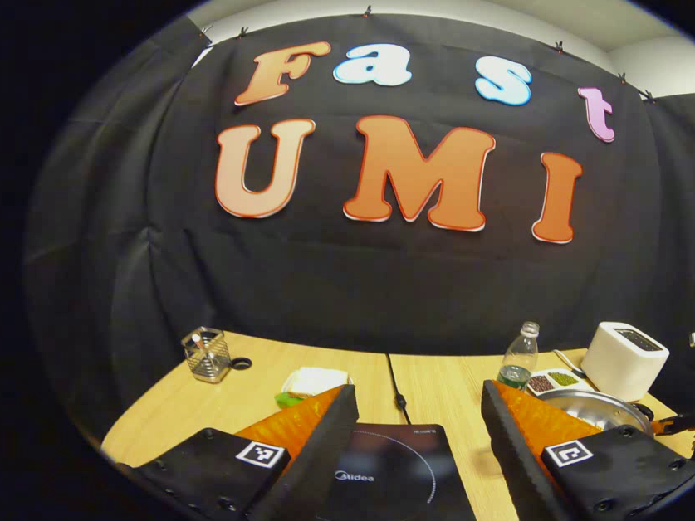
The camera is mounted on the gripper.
For the pot at (599, 403) versus the point at (560, 438), closer to the camera is the point at (560, 438).
Between the sandwich at (310, 380) and the point at (307, 415), the one that lies farther from the camera is the sandwich at (310, 380).
The distance separating the pot at (599, 403) and the point at (571, 187) is roughly 635 mm.
From the lens, the point at (613, 359) is about 319 mm away.
In this photo, of the point at (373, 379) and the point at (198, 292), the more distant one is the point at (198, 292).
The segment joining the sandwich at (310, 380) and the point at (373, 379) has a length of 150 mm.
